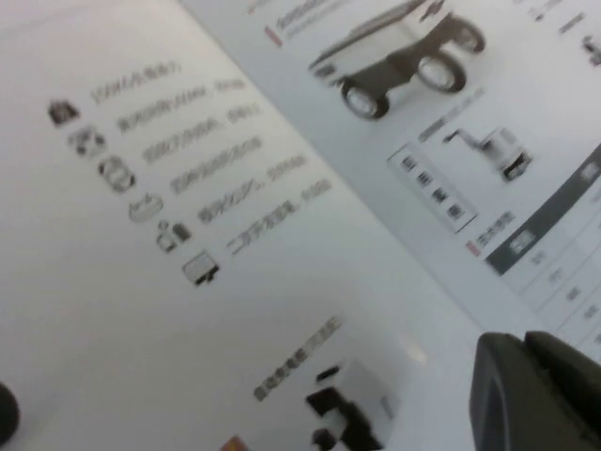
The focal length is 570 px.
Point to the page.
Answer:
(282, 235)

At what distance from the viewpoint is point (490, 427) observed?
10.3cm

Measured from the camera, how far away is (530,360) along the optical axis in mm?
97

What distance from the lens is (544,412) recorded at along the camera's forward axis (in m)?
0.081

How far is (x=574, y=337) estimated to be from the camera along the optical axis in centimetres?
19.6

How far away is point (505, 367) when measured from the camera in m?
0.095

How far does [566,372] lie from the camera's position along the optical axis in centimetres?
9.3

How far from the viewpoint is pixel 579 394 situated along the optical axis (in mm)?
88
